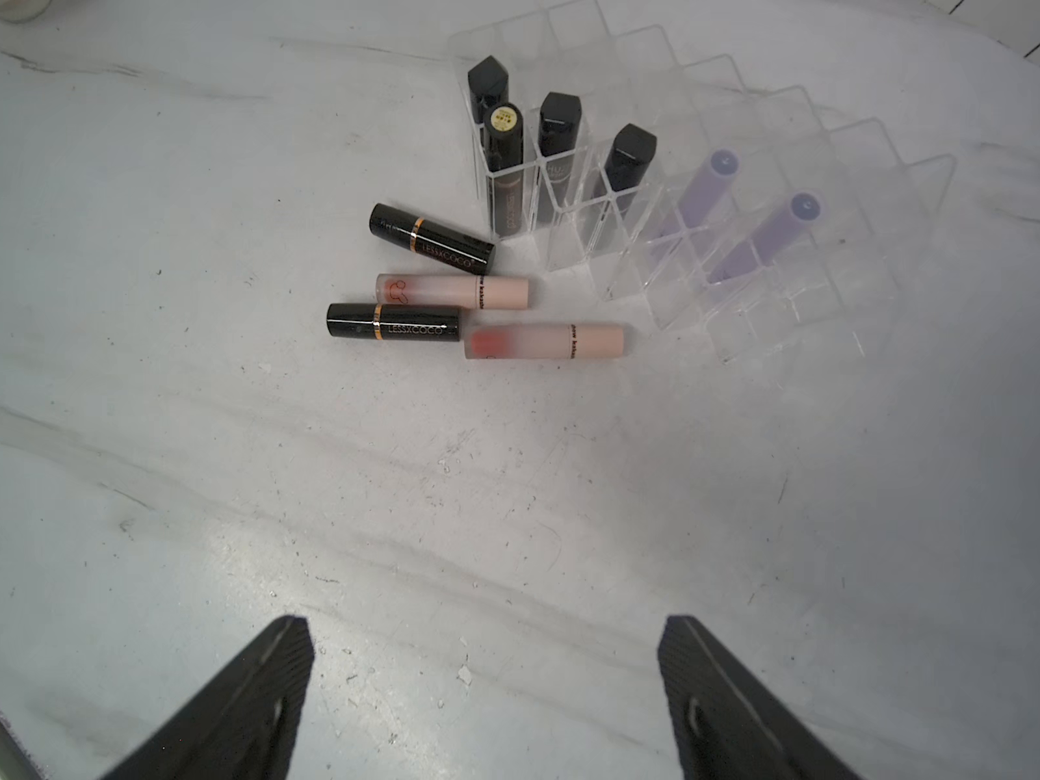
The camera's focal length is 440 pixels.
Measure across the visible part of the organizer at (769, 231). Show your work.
True span ≈ 28.6 cm
Edges: (463, 95), (904, 284)
Span in pixels = √((904 - 463)² + (284 - 95)²) = 480 px
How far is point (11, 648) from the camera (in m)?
0.248
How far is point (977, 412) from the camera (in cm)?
25.3
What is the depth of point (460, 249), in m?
0.266
